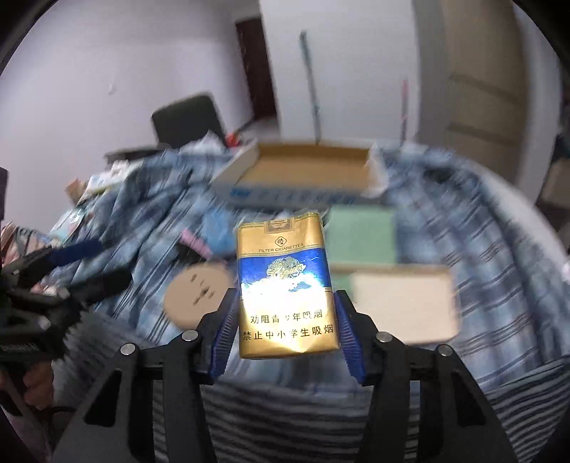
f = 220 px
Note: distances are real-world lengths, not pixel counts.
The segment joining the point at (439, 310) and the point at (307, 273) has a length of 0.15 m.
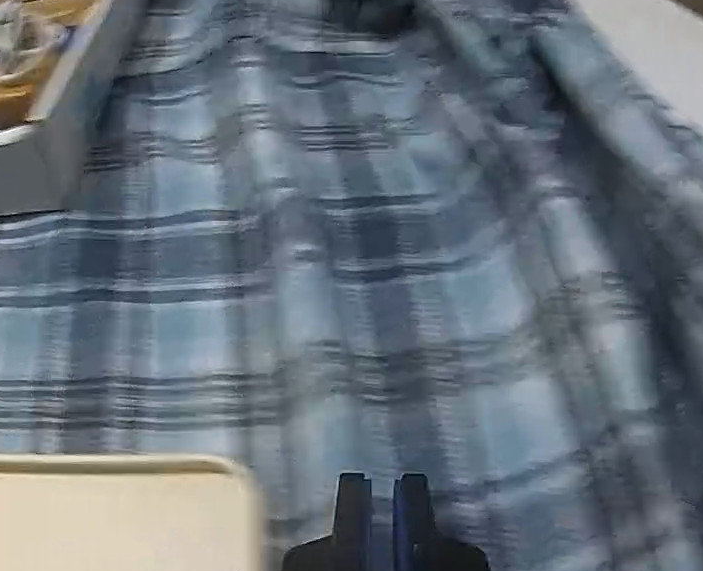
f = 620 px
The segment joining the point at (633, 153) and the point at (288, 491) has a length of 0.14 m.
